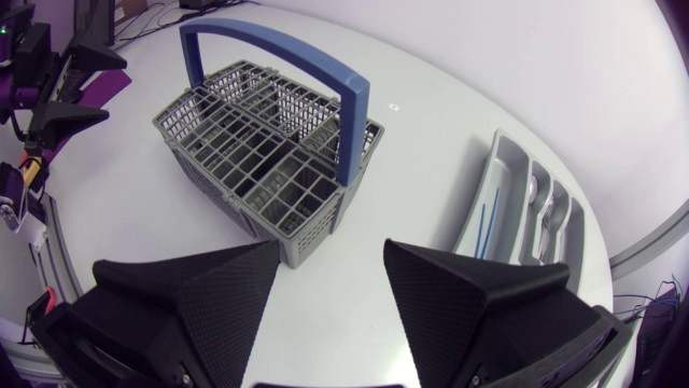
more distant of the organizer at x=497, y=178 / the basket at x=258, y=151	organizer
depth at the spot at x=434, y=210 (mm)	333
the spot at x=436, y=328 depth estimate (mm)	62
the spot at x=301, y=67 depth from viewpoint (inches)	5
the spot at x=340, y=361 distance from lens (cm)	22
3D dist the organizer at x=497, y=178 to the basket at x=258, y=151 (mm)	407
